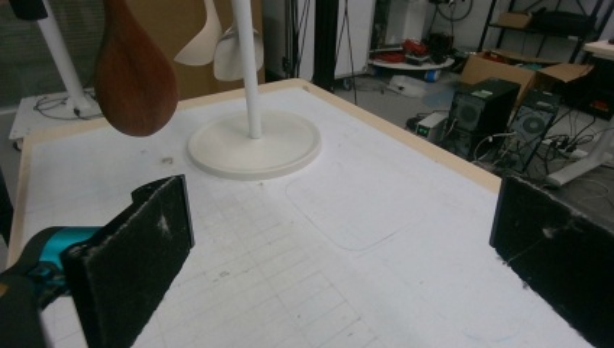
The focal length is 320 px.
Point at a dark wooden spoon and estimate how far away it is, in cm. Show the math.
Position in the image: (135, 83)
Opposite edges: (136, 22), (136, 135)
Apparent span = 135 - 22 = 113 px
Actual span ~ 9.3 cm
Distance = focal length * actual span / apparent span = 320 * 9.3 / 113 = 26.3 cm
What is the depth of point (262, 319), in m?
0.26
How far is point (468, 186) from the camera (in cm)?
42.2
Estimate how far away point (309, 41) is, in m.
1.66
